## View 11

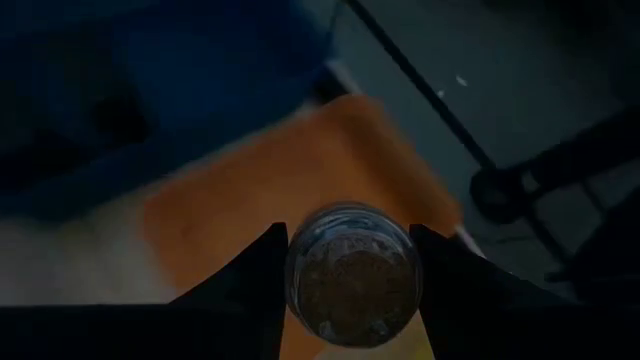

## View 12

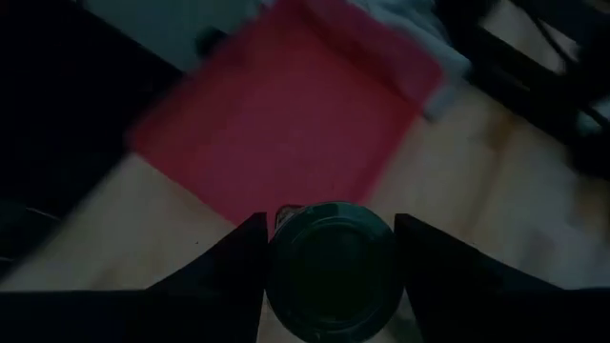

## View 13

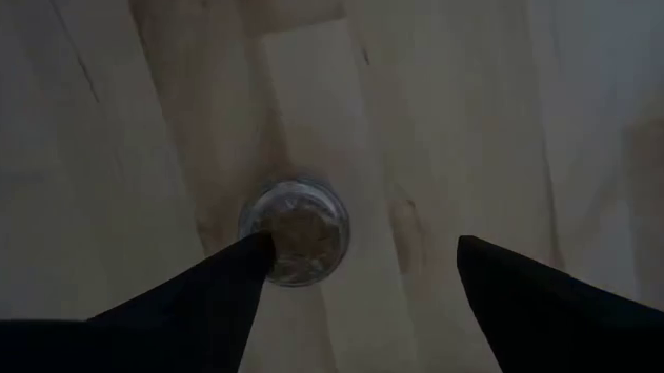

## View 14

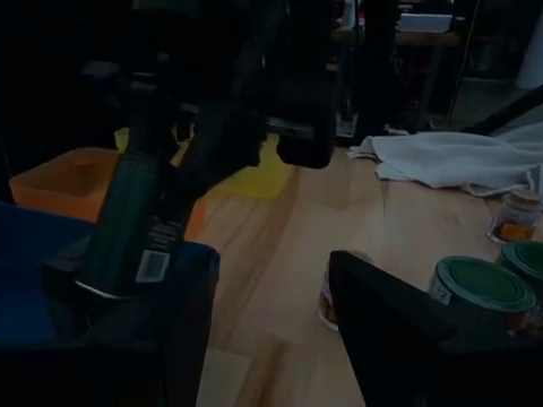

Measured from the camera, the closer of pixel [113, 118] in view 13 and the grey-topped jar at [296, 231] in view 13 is the grey-topped jar at [296, 231] in view 13.
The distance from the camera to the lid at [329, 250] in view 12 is 9.5 centimeters.
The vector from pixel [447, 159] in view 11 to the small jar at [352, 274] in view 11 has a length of 138.7 centimeters.
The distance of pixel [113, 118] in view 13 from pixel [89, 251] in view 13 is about 6.2 centimeters.
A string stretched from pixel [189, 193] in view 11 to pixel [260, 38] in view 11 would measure 17.5 centimeters.
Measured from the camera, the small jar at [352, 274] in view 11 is 7.9 centimeters away.
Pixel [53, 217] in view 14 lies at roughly 30.0 centimeters from the camera.
